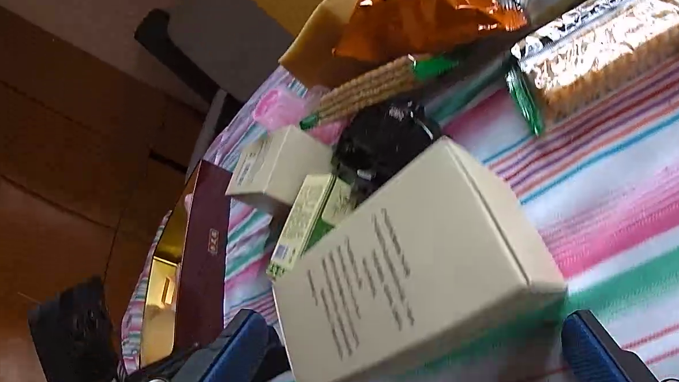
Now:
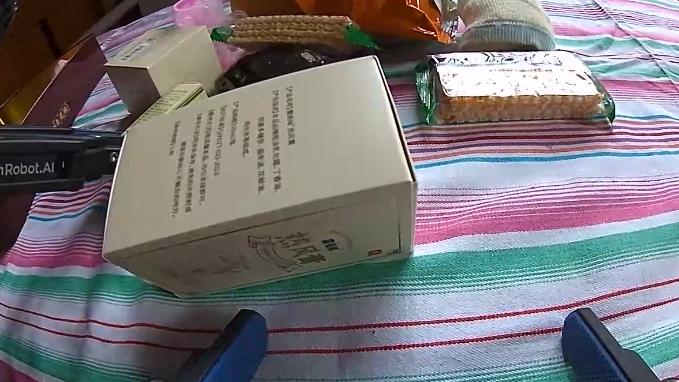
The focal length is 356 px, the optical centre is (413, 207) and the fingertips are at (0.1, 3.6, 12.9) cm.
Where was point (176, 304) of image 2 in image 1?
out of view
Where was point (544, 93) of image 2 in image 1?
[637, 43]
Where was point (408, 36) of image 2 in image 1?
[477, 36]
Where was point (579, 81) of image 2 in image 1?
[665, 7]
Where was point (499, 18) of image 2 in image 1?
out of view
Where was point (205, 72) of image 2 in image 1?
[317, 159]
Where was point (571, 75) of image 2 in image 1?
[654, 1]
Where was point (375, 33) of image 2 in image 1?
[446, 48]
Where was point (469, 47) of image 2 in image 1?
[540, 19]
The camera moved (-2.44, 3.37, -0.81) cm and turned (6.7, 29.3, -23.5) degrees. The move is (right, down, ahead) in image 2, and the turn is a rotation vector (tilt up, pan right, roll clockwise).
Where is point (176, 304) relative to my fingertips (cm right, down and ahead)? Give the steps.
Match in image 1: out of view, so can't triangulate
Depth by eye ≈ 11.5 cm
Right of the camera ≈ -9.5 cm
Down from the camera ≈ 3.9 cm
From the fingertips = (right, down, depth) − fingertips = (-9.5, 3.9, 11.5) − (0.1, 3.6, 12.9) = (-9.6, 0.3, -1.4) cm
Between the fingers? no
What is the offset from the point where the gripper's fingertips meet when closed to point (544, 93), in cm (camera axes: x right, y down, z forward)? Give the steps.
Match in image 1: (637, 43)
Lens distortion: too large to triangulate
Depth by eye ≈ 16.1 cm
Right of the camera ≈ 6.4 cm
Down from the camera ≈ -5.6 cm
From the fingertips = (right, down, depth) − fingertips = (6.4, -5.6, 16.1) − (0.1, 3.6, 12.9) = (6.3, -9.2, 3.2) cm
Between the fingers? no
